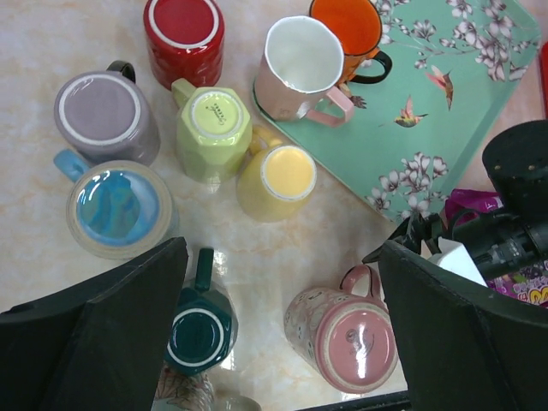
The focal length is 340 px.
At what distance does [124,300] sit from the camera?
93mm

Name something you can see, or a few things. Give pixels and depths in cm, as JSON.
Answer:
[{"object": "teal tray", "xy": [428, 128], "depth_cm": 48.6}]

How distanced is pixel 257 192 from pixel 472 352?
27.2 centimetres

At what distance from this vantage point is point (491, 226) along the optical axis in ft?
0.950

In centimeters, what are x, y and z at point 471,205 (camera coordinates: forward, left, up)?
(42.1, -24.5, 0.1)

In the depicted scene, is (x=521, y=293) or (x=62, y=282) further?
(x=521, y=293)

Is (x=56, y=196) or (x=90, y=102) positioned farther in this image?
(x=56, y=196)

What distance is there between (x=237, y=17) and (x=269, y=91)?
0.166m

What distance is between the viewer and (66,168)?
0.289m

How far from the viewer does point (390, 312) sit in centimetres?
13.0

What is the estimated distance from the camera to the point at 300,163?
0.328 meters

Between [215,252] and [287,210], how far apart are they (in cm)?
11.4

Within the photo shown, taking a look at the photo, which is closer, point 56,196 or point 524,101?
point 56,196

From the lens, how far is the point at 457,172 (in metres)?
0.480

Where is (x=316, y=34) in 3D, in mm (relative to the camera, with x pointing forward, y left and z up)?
(345, -39, 178)

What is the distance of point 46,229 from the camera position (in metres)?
0.361

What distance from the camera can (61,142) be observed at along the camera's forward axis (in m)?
0.376

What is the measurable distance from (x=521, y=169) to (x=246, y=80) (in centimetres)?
32.5
